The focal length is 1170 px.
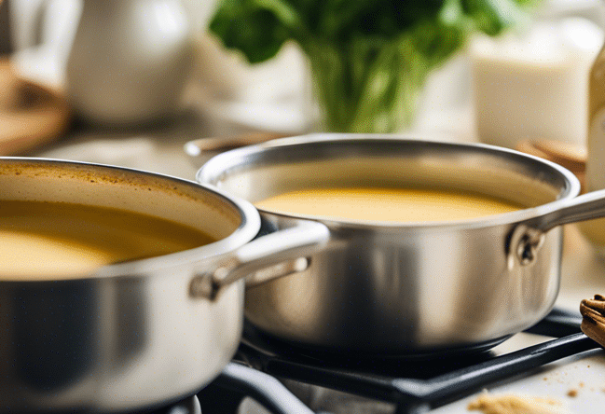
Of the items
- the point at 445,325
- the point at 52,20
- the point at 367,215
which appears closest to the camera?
the point at 445,325

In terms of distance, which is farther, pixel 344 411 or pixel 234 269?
pixel 344 411

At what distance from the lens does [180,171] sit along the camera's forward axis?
145 cm

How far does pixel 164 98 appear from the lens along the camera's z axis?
169 centimetres

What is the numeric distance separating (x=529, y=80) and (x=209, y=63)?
0.60 metres

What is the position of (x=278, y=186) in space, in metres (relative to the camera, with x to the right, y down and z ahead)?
(-0.02, -0.02, 0.92)

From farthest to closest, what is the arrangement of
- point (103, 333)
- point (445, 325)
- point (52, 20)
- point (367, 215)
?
point (52, 20), point (367, 215), point (445, 325), point (103, 333)

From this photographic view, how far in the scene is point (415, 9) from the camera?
1.44m

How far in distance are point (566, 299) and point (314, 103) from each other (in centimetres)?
75

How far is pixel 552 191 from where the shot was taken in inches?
32.4

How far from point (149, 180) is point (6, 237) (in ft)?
0.32

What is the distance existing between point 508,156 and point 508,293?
0.18 m

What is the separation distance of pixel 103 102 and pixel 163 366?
43.2 inches

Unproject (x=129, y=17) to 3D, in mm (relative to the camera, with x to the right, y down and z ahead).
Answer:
(-243, -266, 1635)

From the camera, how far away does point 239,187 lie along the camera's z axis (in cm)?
88

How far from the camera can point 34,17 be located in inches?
69.4

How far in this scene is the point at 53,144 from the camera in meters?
1.62

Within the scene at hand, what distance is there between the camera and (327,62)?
1572mm

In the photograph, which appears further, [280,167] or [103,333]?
[280,167]

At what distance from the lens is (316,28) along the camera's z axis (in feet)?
4.93

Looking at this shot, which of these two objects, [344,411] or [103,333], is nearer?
[103,333]

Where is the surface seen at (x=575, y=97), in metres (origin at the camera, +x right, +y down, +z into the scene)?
(0.33, -0.13, 1.38)

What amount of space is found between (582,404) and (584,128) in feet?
2.41
